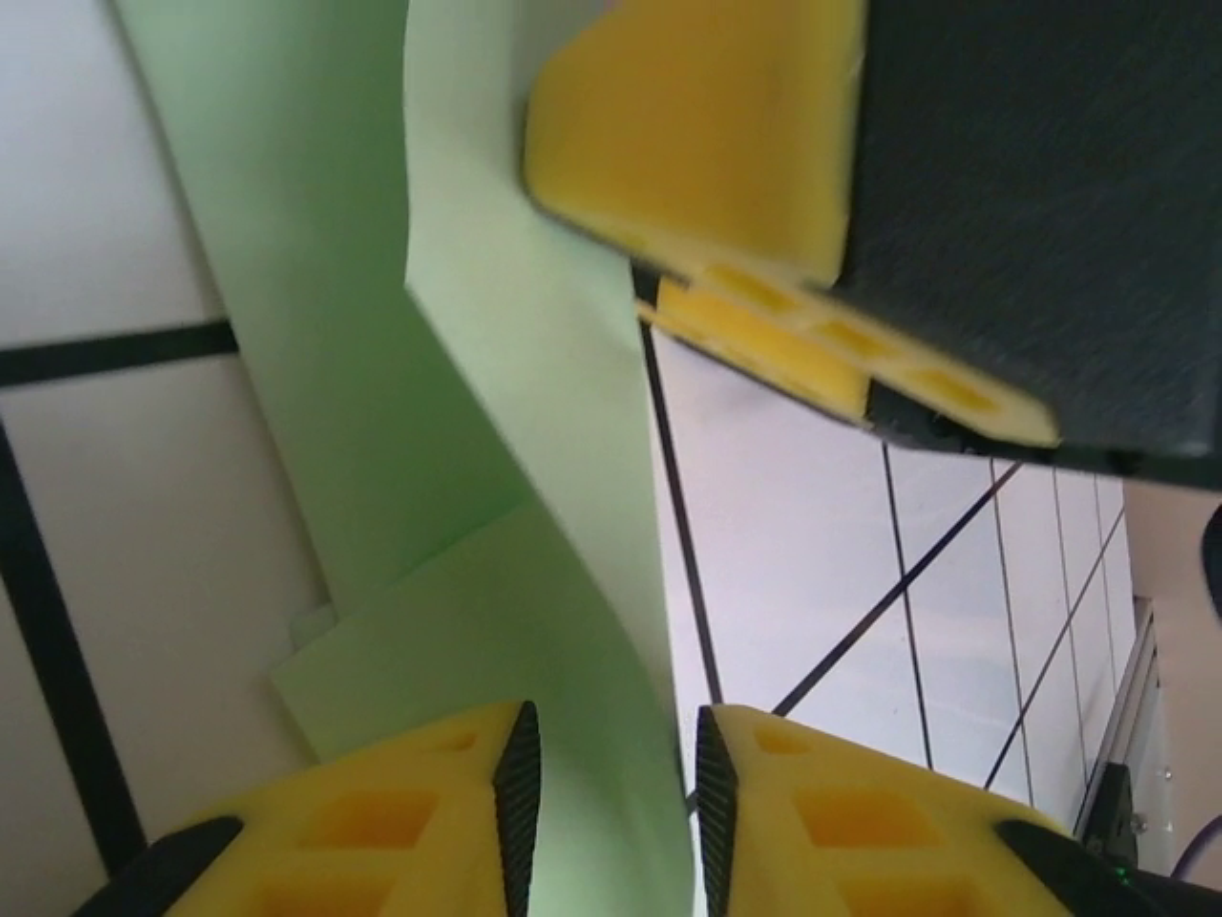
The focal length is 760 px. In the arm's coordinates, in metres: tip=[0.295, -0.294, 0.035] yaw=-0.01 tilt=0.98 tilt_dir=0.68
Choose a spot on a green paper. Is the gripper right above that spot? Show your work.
Green paper: pixel (503, 619)
Going straight down, the gripper lands at: (492, 708)
Gap right in the picture ≈ 0.001 m
Gap up in the picture ≈ 0.013 m
Picture right, in the arm's axes = (cos(yaw), sin(yaw)) = (cos(-0.01), sin(-0.01)) = (1.000, -0.010)
Picture up, in the arm's axes = (-sin(yaw), cos(yaw)) = (0.010, 1.000)
Move = gap right × picture right + gap up × picture up = 0.001 × (1.000, -0.010) + 0.013 × (0.010, 1.000) = (0.001, 0.013) m
Goal = tip + move = (0.295, -0.294) + (0.001, 0.013) = (0.296, -0.281) m
Length of the move = √(0.001² + 0.013²) = 0.013 m
Lined up (within 0.02 m)? 0.013 < 0.02, so yes
